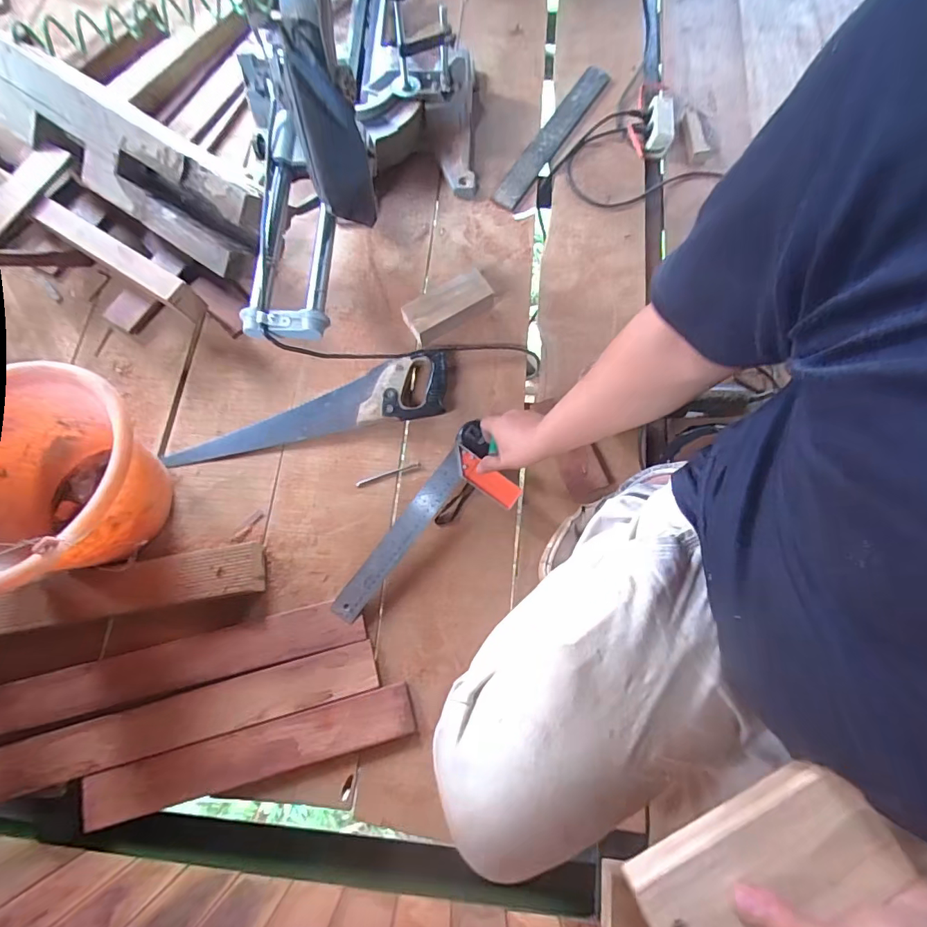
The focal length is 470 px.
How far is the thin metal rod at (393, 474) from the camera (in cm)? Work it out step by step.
Endpoints: (355, 485), (422, 464)
Physical span ≈ 11.0 cm
Span in the image = sqrt((422 - 355)^2 + (485 - 464)^2) = 70 px
Depth = focal length * physical span / span in the image = 470 * 11.0 / 70 = 73.9 cm
